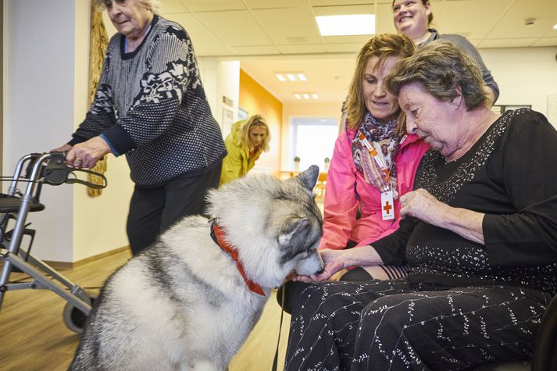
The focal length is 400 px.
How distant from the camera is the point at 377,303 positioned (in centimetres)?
110

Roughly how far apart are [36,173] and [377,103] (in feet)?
4.78

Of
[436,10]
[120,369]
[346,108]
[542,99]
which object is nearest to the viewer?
[120,369]

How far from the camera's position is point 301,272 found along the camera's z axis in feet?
4.42

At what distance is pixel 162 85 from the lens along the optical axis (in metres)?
1.68

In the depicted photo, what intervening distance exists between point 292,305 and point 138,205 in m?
0.99

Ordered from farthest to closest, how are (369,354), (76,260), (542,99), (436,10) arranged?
(542,99), (436,10), (76,260), (369,354)

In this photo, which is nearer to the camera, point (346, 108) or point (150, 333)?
point (150, 333)

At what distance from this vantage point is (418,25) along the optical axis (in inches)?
101

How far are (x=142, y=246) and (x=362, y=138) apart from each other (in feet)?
3.89

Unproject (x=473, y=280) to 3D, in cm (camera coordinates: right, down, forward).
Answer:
(56, 27, 116)

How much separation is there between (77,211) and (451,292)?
3915 mm

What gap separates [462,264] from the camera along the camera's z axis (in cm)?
117

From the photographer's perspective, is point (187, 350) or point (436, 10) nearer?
point (187, 350)

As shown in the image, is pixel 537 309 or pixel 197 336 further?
pixel 197 336

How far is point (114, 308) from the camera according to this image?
1.26 m

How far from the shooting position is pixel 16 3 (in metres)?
4.03

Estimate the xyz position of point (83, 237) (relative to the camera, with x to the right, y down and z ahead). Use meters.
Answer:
(-2.05, 0.54, 4.26)

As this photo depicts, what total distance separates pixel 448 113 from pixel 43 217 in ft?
13.2

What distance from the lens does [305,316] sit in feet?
4.22

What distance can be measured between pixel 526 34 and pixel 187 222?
6.10 m

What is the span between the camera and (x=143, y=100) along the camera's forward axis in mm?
1648

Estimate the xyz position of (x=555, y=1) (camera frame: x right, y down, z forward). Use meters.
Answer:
(3.20, -2.12, 4.67)
